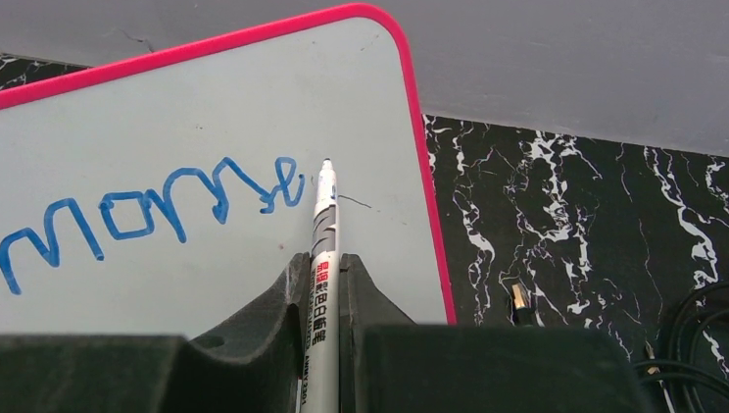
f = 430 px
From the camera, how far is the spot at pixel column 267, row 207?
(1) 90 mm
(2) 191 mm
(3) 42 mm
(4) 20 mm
2
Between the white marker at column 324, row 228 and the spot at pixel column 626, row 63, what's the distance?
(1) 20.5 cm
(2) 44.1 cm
2
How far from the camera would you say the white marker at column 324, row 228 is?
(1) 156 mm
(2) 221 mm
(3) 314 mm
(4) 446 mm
1
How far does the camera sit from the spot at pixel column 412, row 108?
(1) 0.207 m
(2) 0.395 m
1
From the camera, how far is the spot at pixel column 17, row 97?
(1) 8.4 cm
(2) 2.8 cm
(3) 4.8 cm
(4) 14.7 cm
4
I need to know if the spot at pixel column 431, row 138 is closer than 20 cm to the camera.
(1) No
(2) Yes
1
